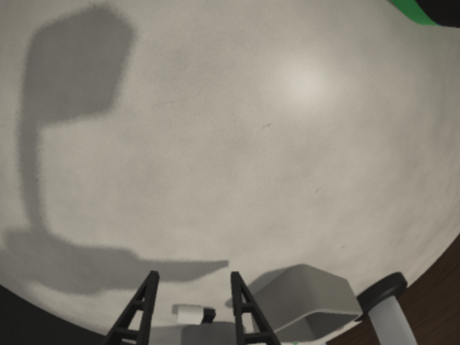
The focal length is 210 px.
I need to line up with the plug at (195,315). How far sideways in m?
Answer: Left 0.003 metres.
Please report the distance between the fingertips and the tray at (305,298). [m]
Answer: 0.072 metres.
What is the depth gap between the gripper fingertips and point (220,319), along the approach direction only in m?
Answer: 0.010 metres.
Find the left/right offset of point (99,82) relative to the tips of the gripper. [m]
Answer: Left 0.035 metres.
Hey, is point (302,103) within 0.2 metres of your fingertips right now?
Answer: Yes.
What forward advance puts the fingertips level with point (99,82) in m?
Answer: 0.007 metres.
